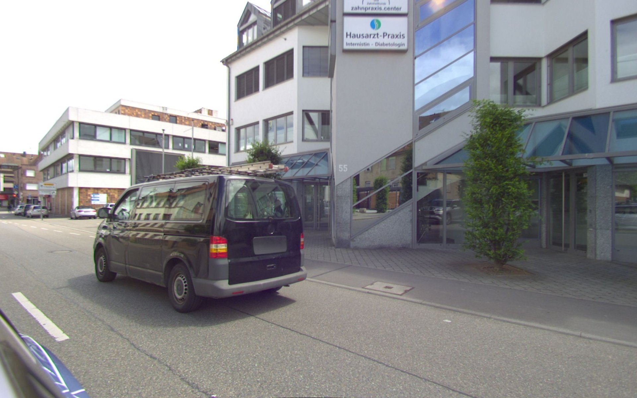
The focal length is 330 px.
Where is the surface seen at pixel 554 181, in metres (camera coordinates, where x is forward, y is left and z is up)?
(10.42, -7.58, 0.51)

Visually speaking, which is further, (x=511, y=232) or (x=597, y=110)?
(x=597, y=110)

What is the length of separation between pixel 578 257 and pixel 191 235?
9.78m

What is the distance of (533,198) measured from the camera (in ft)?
23.3

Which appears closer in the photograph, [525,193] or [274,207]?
[274,207]

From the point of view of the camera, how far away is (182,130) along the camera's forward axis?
45.7 metres

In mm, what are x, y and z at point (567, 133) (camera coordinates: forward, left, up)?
(8874, -6796, 1686)

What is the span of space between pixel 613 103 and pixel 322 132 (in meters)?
11.3

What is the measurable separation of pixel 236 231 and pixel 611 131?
28.9ft

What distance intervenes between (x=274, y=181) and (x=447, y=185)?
7181 mm

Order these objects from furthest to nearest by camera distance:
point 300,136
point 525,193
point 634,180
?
point 300,136
point 634,180
point 525,193

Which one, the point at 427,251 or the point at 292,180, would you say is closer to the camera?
the point at 292,180

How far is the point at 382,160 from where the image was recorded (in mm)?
10395

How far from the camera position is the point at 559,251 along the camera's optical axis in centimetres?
991

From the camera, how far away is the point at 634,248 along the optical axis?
8.13 m

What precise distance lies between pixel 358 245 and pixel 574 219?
6103mm

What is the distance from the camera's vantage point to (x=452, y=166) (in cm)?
954

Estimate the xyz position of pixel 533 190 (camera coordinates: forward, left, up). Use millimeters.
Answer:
(6866, -4566, 142)

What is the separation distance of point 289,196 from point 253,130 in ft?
50.6

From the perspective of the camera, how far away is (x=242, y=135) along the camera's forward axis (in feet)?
70.7

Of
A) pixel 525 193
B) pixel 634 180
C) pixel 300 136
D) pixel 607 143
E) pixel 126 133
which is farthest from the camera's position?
pixel 126 133

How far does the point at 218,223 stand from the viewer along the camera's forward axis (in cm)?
401

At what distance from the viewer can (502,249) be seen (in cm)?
714
